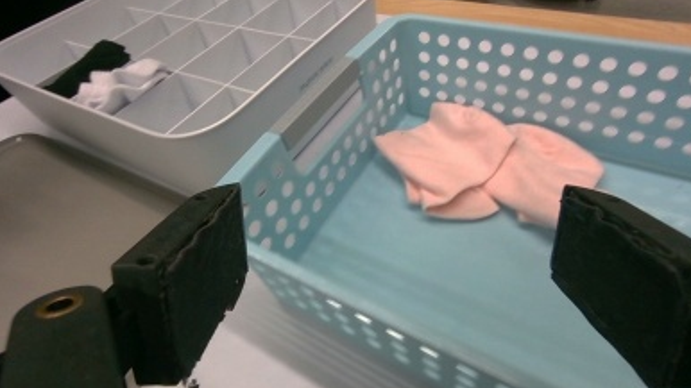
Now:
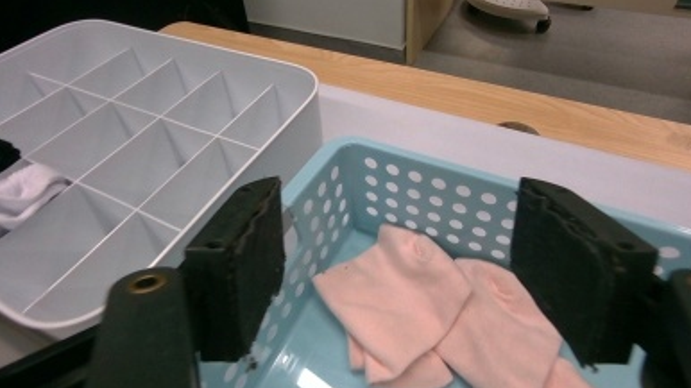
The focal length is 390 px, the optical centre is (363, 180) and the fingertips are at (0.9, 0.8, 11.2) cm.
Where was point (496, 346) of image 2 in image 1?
[538, 176]
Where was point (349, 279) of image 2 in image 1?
[406, 140]
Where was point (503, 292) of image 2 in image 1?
[546, 146]
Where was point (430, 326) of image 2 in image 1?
[478, 170]
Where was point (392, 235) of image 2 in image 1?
[443, 108]
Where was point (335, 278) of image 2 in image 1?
[393, 138]
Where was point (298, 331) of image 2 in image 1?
[360, 184]
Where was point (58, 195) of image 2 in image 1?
[163, 80]
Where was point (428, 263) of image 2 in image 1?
[476, 121]
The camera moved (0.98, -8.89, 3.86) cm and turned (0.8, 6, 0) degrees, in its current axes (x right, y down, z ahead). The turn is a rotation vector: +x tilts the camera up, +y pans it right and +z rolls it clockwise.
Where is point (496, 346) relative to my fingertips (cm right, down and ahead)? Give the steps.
Same point in image 1: (538, 176)
Lens distortion: small
Corrected for the turn = (538, 176) rotated by (-0.8, -6, 0) degrees = (491, 182)
Disparity in y = 182 − 346 = -164 px
Pixels from centre = 182 − 180 = 2 px
Depth = (focal length × move down − pixels from centre × move ahead) / disparity = (390 × (-8.89) − 2 × 3.86) / (-164) = (-3467.1 − 7.72) / (-164) = -3474.82 / (-164) = 21.2 cm
Right of the camera = (x − centre x) × depth / focal length = (496 − 363) × 21.2 / 390 = 7.2 cm
Down from the camera = (y − centre y) × depth / focal length = (346 − 180) × 21.2 / 390 = 9.0 cm
From the fingertips = (right, down, depth) − fingertips = (7.2, 9.0, 21.2) − (0.9, 0.8, 11.2) = (6.3, 8.2, 10.0) cm
Between the fingers? no
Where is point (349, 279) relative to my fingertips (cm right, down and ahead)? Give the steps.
Same point in image 1: (406, 140)
Lens distortion: small
Corrected for the turn = (406, 140) rotated by (-0.8, -6, 0) degrees = (365, 146)
Disparity in y = 146 − 279 = -133 px
Pixels from centre = 146 − 180 = -34 px
Depth = (focal length × move down − pixels from centre × move ahead) / disparity = (390 × (-8.89) − (-34) × 3.86) / (-133) = (-3467.1 − (-131.24)) / (-133) = -3335.86 / (-133) = 25.1 cm
Right of the camera = (x − centre x) × depth / focal length = (349 − 363) × 25.1 / 390 = -0.9 cm
Down from the camera = (y − centre y) × depth / focal length = (279 − 180) × 25.1 / 390 = 6.4 cm
From the fingertips = (right, down, depth) − fingertips = (-0.9, 6.4, 25.1) − (0.9, 0.8, 11.2) = (-1.8, 5.6, 13.9) cm
Between the fingers? no
